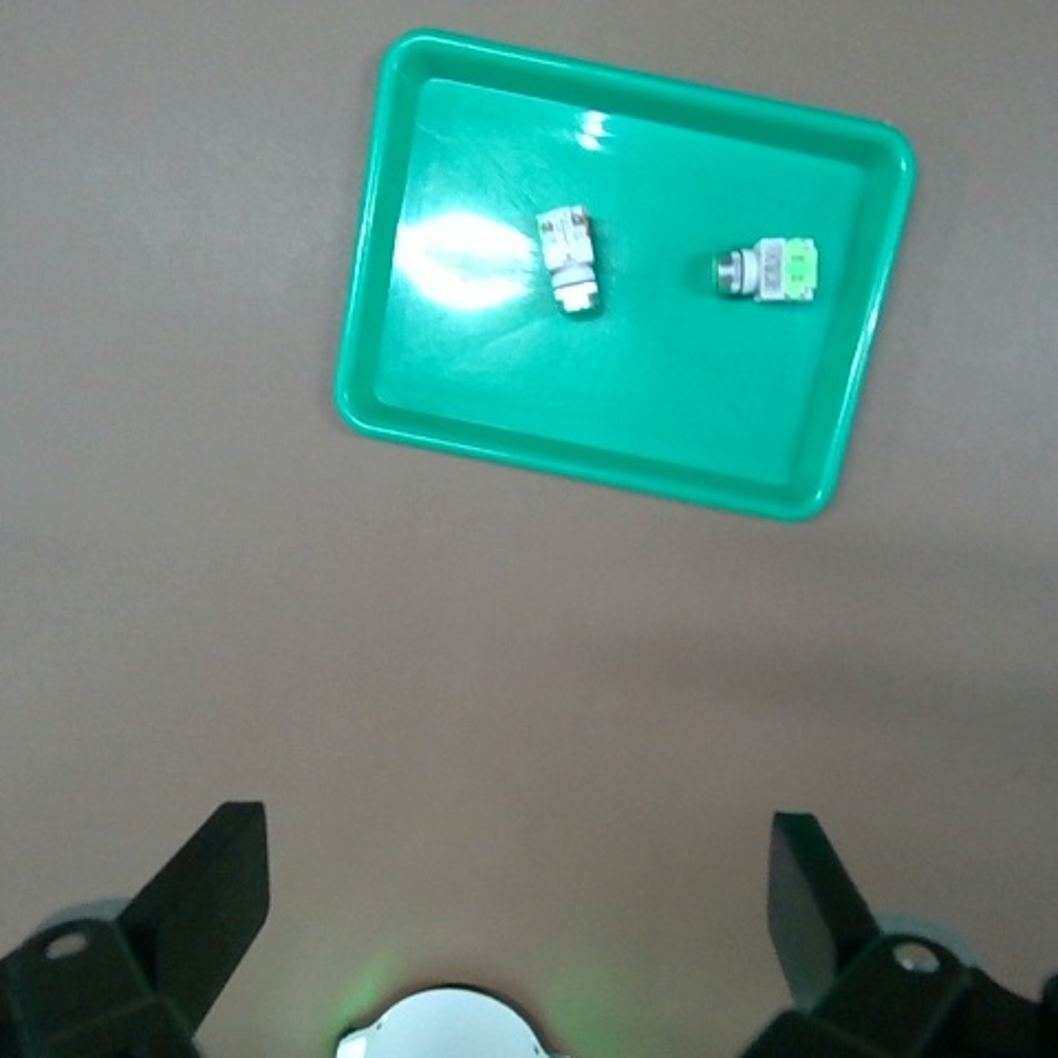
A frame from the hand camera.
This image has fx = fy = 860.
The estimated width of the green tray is 13.2 inches.
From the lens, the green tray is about 22.8 inches away.
